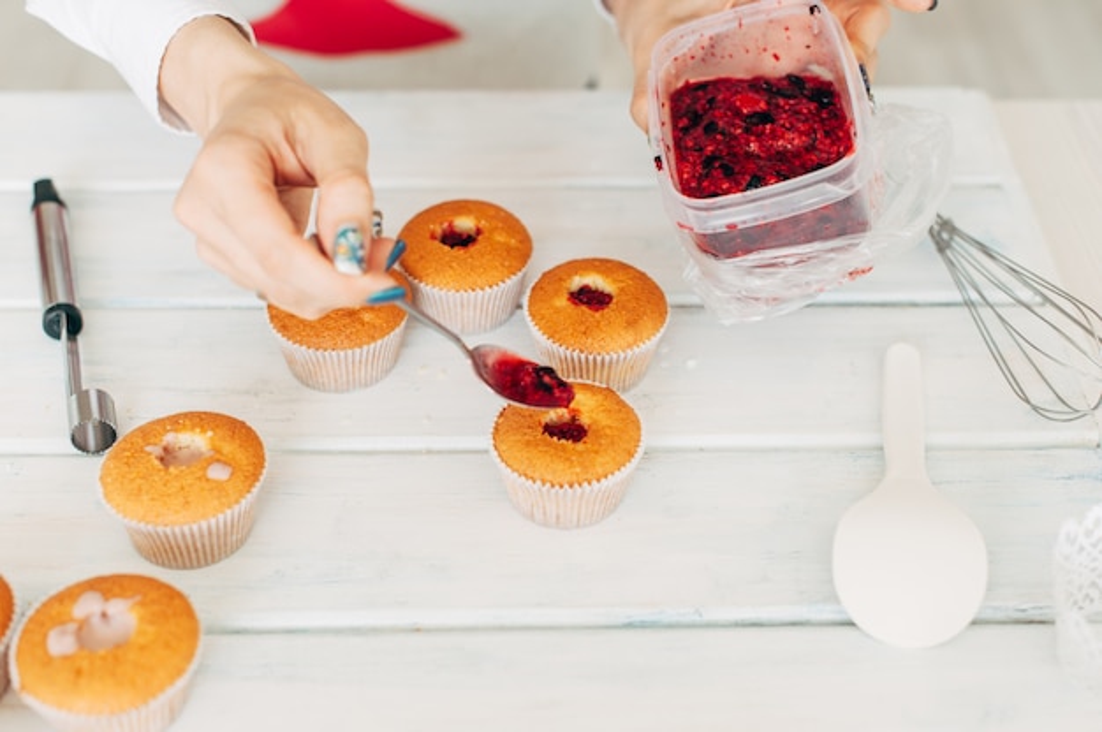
the cupcake top crust at pixel x=106, y=644 z distance from camera = 75 centimetres.
the white plastic spatula distance from lens = 82 centimetres.
sensor-to-spoon with red jam at pixel x=504, y=368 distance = 87 centimetres.
